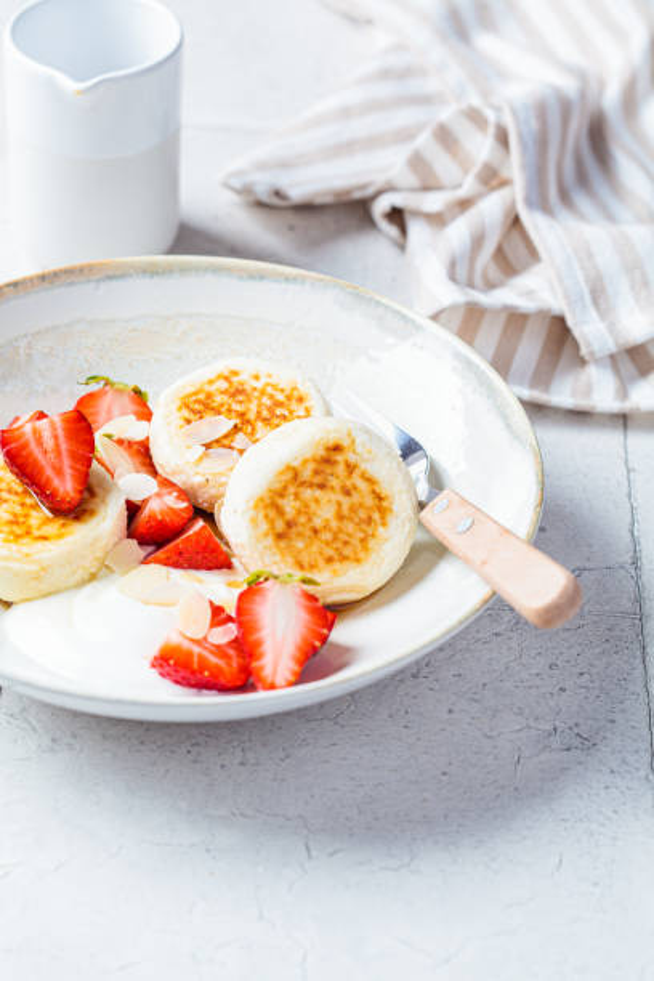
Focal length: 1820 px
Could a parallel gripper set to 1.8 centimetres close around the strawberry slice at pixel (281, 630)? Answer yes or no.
No
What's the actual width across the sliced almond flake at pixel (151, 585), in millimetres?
12 millimetres
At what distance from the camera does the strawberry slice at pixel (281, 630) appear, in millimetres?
566 millimetres
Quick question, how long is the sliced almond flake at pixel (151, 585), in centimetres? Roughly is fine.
2 centimetres
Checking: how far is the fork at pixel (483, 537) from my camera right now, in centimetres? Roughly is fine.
58 centimetres
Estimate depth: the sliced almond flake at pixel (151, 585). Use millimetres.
598 millimetres
